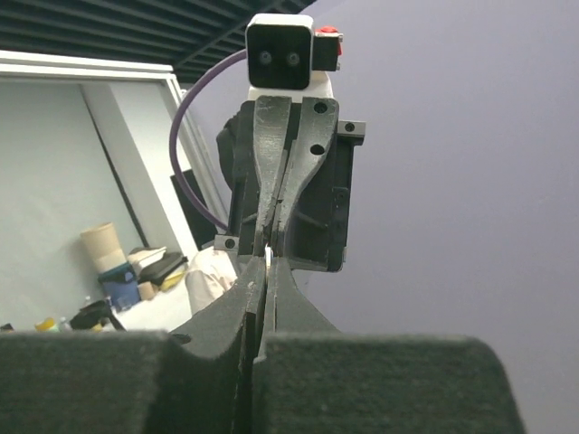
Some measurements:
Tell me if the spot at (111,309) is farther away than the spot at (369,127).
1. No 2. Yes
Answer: 2
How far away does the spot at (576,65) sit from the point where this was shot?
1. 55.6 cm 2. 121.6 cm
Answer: 1
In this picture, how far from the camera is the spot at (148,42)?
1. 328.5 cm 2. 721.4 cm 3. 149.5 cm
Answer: 1
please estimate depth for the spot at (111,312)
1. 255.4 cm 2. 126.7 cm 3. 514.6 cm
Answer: 1
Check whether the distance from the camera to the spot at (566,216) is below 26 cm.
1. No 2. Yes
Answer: 1
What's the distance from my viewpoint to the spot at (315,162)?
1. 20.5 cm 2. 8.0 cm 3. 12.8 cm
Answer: 1
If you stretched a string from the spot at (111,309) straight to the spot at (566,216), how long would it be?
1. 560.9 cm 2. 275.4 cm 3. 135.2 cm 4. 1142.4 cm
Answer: 2
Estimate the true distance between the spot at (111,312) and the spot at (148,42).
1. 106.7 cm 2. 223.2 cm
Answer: 2
